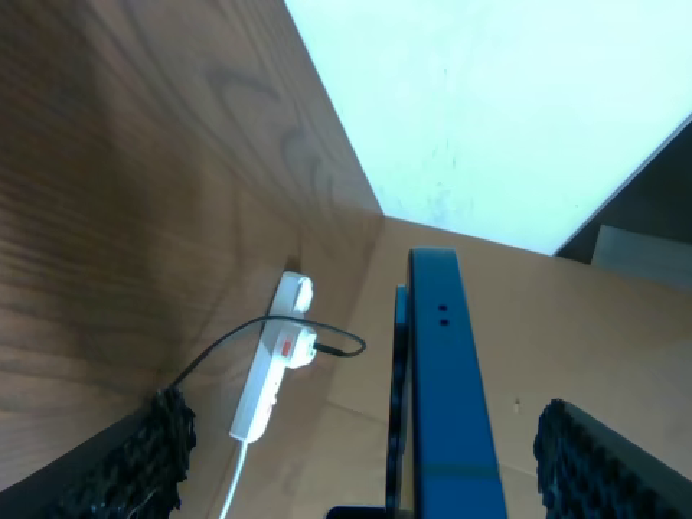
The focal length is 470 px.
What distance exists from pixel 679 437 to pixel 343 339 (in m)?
0.632

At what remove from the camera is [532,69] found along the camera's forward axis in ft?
1.274

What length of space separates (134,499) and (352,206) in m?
0.711

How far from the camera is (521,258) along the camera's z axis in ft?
3.035

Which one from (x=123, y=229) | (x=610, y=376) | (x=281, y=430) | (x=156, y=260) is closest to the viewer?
(x=123, y=229)

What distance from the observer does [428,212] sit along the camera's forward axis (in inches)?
35.15

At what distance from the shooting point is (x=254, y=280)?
51.0 cm

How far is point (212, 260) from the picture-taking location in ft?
1.374

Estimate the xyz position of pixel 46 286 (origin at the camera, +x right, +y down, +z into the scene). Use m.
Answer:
(-0.164, 0.015, 0.263)

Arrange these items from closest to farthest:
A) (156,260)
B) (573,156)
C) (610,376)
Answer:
1. (156,260)
2. (573,156)
3. (610,376)

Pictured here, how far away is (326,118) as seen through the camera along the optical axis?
570 mm

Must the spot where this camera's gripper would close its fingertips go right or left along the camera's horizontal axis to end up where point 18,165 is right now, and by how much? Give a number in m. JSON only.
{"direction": "left", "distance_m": 0.159}

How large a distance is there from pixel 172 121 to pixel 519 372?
2.561 ft

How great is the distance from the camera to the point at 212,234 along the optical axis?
407 millimetres

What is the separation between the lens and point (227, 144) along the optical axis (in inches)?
15.34

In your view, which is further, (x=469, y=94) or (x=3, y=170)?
(x=469, y=94)

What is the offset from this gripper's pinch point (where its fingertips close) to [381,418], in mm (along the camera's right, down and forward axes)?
(68, 286, 841)

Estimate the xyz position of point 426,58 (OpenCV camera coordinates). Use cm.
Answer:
(7.3, -18.2, 42.0)

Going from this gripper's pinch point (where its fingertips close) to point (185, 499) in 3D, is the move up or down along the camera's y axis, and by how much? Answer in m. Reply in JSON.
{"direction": "down", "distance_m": 0.216}

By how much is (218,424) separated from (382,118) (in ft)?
1.318

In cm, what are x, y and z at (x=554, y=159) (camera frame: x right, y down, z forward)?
(24.1, -11.6, 53.1)

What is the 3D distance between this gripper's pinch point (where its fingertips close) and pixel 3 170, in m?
0.220

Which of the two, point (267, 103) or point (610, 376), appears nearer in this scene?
point (267, 103)

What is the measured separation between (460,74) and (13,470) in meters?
0.445

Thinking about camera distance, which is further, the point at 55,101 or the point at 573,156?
the point at 573,156

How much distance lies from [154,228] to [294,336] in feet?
0.803

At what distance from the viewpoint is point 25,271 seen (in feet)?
0.815
